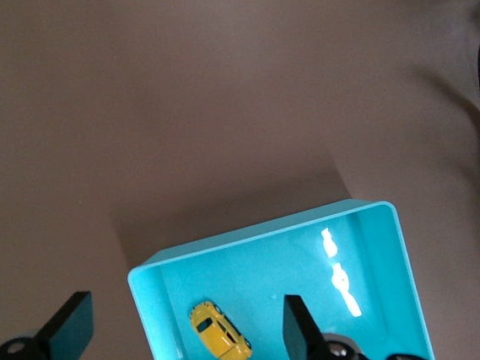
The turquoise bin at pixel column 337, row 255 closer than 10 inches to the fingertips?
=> no
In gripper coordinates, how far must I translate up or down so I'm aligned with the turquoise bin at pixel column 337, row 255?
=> down by 82 millimeters
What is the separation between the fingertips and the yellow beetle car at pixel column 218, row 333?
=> 330 millimeters
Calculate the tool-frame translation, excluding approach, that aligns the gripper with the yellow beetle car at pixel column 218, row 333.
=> right by 23 millimeters, down by 185 millimeters
